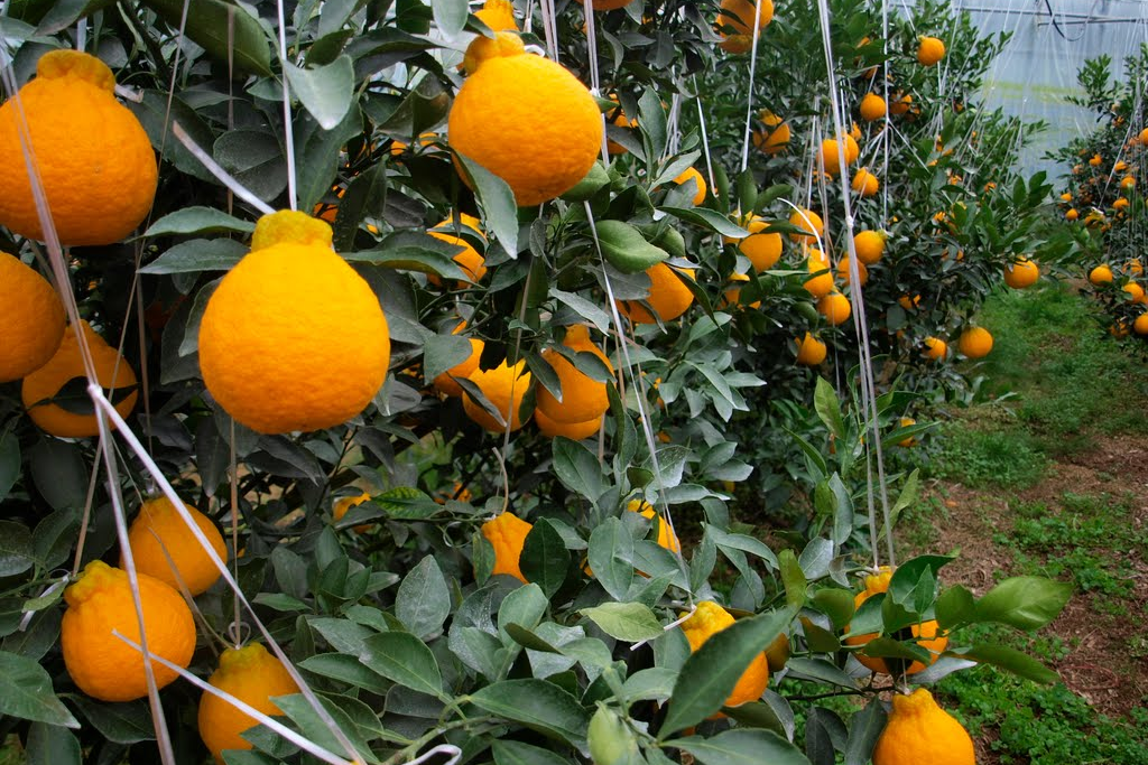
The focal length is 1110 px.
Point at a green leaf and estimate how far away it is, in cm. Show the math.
Location: (720, 668)
Opposite edges: (660, 734), (786, 608)
Size in the image = √((786 - 660)² + (734 - 608)²) = 178 px
True size ≈ 8.8 cm
Depth = focal length × true size / size in the image = 1110 × 8.8 / 178 = 54.9 cm
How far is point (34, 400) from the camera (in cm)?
74.3
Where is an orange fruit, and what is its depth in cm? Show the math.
Location: (294, 333)
Opposite edges: (289, 211), (296, 429)
Size in the image = √((296 - 289)² + (429 - 211)²) = 218 px
True size ≈ 10.4 cm
Depth = focal length × true size / size in the image = 1110 × 10.4 / 218 = 53.0 cm
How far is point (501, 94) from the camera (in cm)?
61.5
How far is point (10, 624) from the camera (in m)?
0.69
